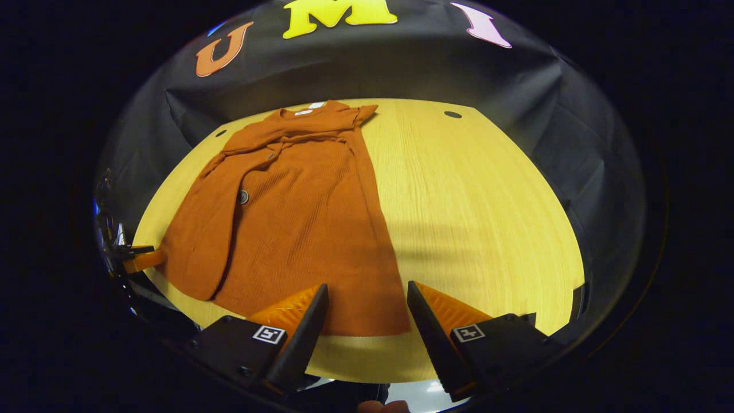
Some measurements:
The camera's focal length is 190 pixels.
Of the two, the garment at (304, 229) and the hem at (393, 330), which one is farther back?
garment
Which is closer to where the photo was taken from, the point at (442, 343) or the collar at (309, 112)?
point at (442, 343)
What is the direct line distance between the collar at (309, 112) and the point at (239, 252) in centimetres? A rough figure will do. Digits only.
49
